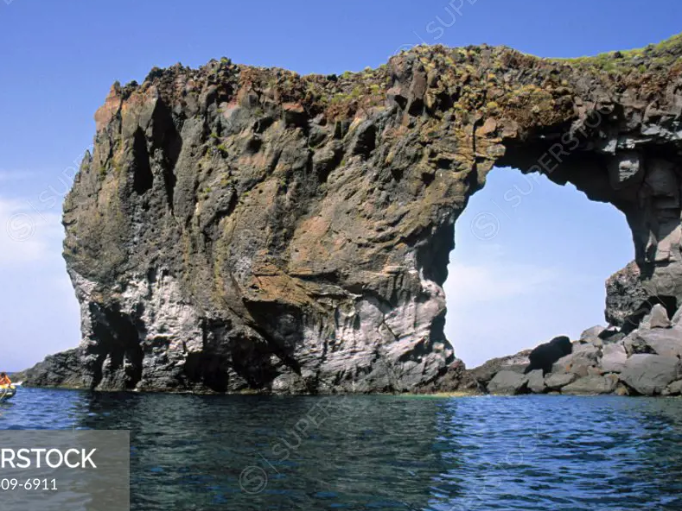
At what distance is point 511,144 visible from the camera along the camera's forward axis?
44.0 m

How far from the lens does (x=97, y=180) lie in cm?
4551

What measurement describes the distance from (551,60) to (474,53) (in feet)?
19.7

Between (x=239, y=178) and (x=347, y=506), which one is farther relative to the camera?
(x=239, y=178)

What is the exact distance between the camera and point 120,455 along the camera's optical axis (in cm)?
1619

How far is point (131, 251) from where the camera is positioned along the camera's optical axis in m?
43.3

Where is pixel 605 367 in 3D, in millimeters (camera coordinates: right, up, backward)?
(18344, -7791, -42332)

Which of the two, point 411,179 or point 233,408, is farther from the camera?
point 411,179

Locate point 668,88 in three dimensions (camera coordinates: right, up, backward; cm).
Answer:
(2358, 1204, -4465)

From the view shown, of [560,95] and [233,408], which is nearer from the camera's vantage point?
[233,408]

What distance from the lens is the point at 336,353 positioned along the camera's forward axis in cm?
4139

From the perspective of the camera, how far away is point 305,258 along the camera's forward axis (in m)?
41.7

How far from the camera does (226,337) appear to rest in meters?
41.4

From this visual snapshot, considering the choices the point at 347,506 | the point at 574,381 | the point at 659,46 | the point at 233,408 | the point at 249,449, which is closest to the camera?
the point at 347,506

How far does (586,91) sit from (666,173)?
378 inches

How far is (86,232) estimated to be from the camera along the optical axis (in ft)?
146

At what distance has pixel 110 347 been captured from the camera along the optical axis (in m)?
46.3

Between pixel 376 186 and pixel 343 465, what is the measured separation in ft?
97.9

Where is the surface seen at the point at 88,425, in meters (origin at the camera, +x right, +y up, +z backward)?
(-9.61, -6.46, -22.33)

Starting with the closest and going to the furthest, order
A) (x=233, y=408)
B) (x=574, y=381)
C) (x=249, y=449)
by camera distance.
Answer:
1. (x=249, y=449)
2. (x=233, y=408)
3. (x=574, y=381)

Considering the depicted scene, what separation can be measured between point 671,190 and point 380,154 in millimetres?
23357

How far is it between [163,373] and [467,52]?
3362 cm

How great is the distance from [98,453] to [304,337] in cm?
2533
